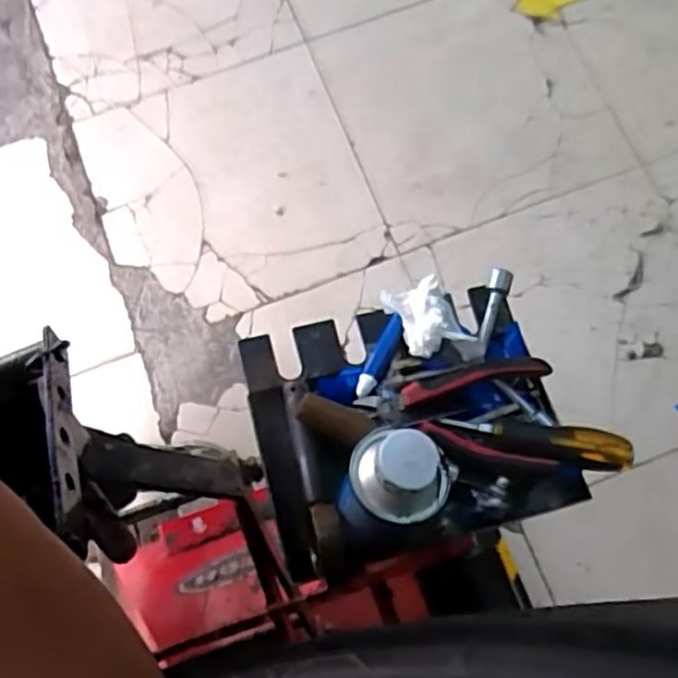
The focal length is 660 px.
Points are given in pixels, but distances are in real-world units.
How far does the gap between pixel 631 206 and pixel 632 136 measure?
18.2cm

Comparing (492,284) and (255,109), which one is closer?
(492,284)

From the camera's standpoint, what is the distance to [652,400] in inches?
55.30

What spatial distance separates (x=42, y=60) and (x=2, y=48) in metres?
0.101

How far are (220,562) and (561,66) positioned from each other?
4.719 feet

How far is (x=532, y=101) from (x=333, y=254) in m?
0.640

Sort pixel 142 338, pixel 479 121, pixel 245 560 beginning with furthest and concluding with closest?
pixel 479 121 > pixel 142 338 > pixel 245 560

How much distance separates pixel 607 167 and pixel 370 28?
0.661 m

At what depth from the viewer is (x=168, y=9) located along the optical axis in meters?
1.594

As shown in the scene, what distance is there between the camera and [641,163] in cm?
152.1

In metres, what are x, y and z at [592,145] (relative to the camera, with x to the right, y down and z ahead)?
(0.590, -0.450, 1.531)

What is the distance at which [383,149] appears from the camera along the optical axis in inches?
60.41

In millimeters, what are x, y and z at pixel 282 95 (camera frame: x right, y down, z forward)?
(-132, -567, 1534)

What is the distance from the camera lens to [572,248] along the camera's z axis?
146.1cm

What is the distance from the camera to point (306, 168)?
1.521 m

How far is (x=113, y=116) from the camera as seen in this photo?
1.535 m

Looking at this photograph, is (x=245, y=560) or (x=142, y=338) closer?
(x=245, y=560)

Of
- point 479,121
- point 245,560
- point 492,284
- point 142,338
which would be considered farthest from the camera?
point 479,121

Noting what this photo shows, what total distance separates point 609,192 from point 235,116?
87.6 centimetres

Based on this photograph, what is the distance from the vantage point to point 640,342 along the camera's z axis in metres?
1.412

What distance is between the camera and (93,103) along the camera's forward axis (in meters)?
1.542

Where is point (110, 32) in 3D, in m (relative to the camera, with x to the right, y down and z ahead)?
(-0.553, -0.740, 1.591)

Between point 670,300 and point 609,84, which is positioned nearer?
point 670,300
